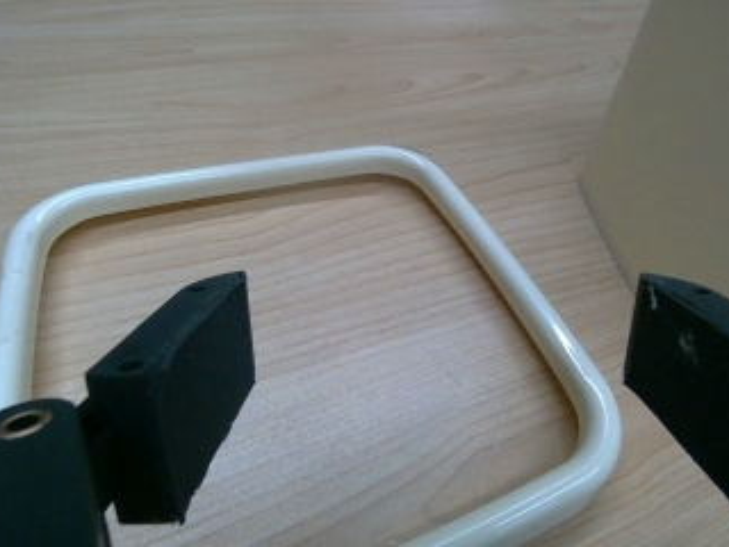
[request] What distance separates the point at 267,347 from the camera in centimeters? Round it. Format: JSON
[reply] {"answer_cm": 16}
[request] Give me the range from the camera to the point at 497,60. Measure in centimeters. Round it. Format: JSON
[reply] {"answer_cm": 33}
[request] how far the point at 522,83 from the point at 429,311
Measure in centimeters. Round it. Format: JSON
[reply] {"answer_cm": 20}
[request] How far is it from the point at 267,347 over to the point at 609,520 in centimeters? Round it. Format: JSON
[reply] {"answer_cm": 11}
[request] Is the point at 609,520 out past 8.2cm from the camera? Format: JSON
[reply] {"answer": true}
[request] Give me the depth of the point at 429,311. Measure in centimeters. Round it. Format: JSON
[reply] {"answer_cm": 18}
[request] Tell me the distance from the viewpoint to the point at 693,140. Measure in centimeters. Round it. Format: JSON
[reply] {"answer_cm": 16}
